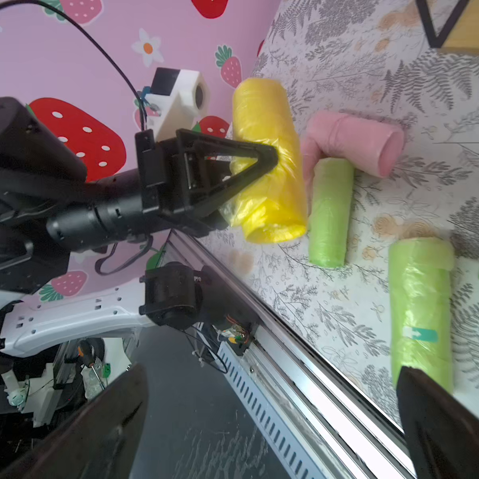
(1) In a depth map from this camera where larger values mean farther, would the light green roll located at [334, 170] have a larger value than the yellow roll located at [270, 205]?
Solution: Yes.
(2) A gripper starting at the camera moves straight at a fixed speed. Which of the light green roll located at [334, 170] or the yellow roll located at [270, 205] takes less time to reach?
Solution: The yellow roll.
